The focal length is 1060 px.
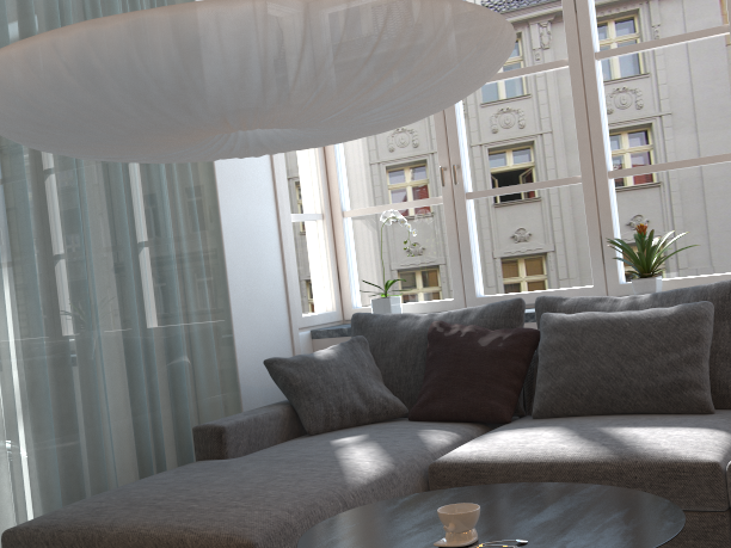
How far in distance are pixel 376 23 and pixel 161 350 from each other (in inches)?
90.3

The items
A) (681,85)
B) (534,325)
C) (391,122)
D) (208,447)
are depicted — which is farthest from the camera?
(681,85)

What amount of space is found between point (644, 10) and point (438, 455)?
59325 millimetres

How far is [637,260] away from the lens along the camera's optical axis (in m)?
4.49

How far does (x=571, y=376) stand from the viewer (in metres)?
3.97

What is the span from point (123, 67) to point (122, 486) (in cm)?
180

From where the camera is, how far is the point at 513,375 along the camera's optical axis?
13.6 ft

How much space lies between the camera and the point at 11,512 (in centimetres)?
346

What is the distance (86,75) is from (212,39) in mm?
302

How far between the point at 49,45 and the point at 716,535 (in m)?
2.28

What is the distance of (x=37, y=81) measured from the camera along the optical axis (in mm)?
2289

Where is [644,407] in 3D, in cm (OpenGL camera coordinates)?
(100, -48, -382)

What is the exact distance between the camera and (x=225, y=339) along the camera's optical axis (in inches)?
180

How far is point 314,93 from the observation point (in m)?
2.39

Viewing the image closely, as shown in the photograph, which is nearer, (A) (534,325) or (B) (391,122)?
(B) (391,122)

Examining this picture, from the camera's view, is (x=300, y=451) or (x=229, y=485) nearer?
(x=229, y=485)

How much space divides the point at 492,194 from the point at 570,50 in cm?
74

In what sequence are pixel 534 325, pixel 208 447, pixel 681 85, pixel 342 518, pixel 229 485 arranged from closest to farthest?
pixel 342 518 → pixel 229 485 → pixel 208 447 → pixel 534 325 → pixel 681 85

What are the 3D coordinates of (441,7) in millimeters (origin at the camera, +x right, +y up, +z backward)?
(164, 580, -2321)

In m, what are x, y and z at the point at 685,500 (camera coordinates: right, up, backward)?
(0.94, -0.67, -3.14)

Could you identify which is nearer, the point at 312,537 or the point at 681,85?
the point at 312,537

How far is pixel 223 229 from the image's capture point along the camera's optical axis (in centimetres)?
464

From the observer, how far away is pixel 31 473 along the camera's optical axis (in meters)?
3.55
